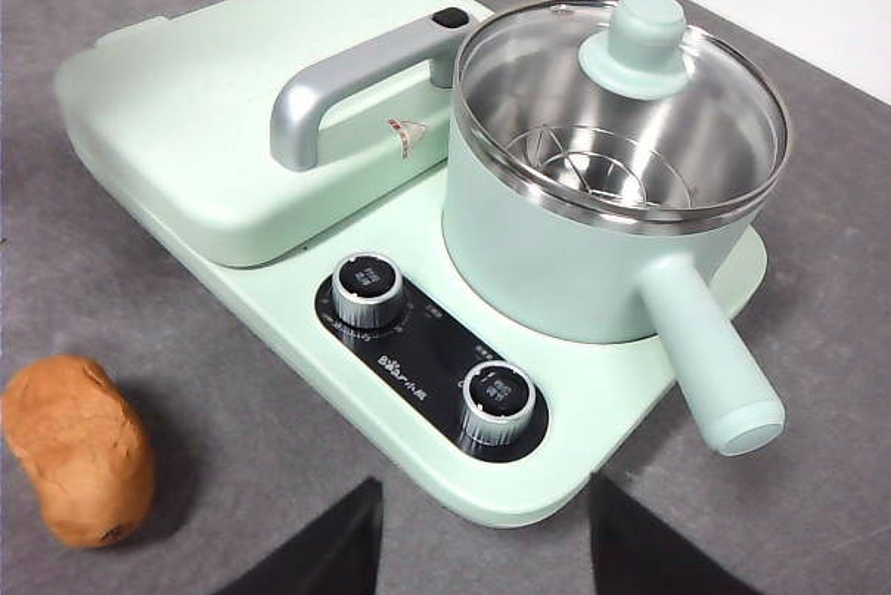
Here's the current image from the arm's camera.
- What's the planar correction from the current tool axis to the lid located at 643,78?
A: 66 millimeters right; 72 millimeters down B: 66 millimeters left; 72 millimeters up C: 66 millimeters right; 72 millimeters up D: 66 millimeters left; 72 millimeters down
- C
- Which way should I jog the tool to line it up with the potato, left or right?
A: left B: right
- A
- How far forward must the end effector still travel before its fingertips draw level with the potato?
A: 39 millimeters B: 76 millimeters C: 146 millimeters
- C
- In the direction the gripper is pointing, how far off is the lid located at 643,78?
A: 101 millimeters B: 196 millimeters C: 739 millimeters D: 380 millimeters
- B
